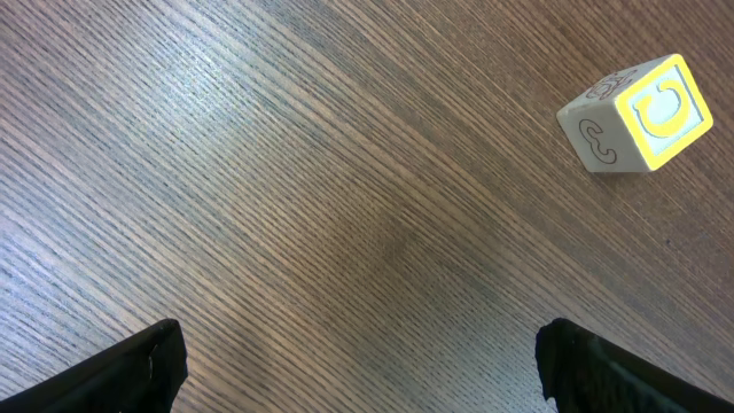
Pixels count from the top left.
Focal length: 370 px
Tell me how much farther the gripper must advance to line up with the numbered cube.
Approximately 57 mm
sideways + vertical offset from gripper axis to the numbered cube
93 mm right / 44 mm up
